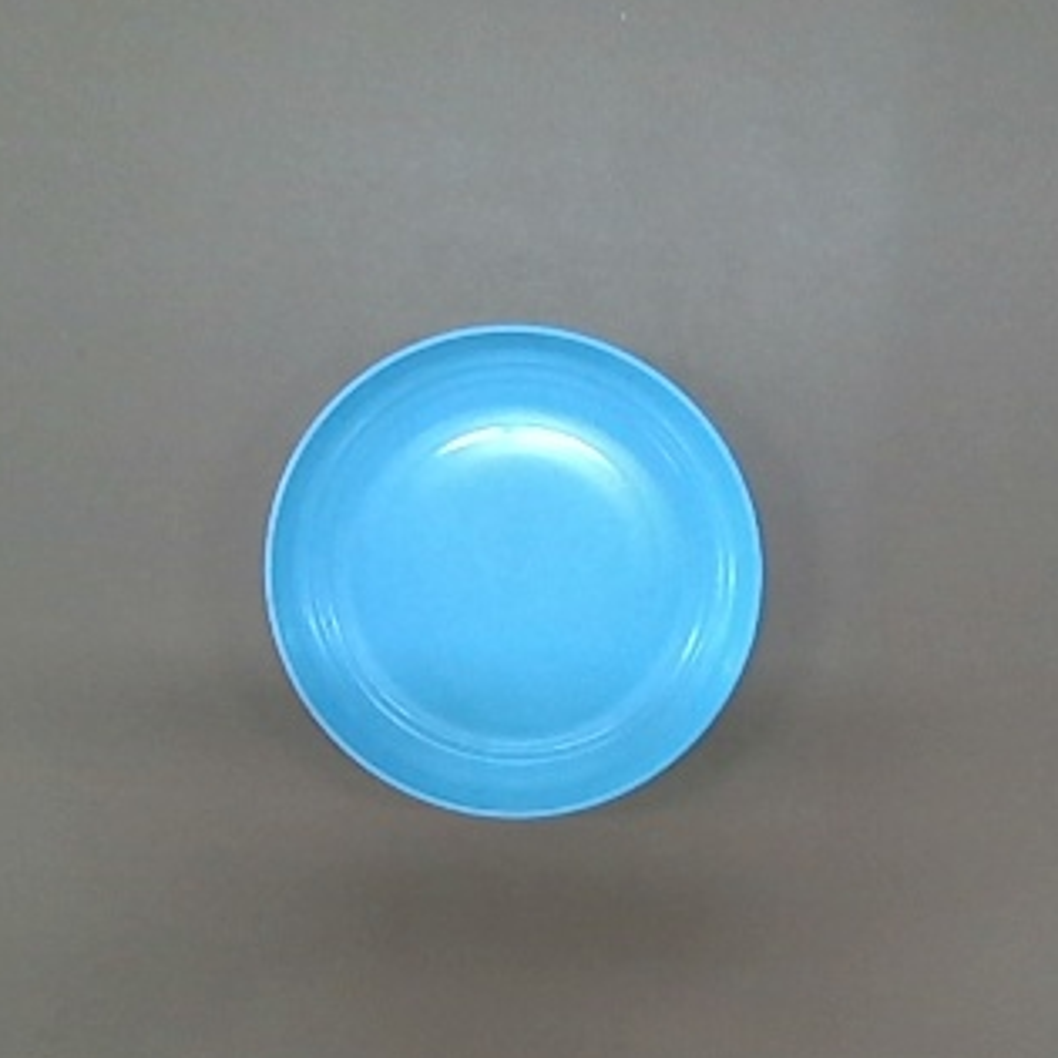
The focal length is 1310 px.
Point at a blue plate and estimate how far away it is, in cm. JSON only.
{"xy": [508, 532], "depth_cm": 53.1}
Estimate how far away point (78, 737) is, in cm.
55.3
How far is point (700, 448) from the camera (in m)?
0.512
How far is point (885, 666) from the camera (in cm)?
55.4
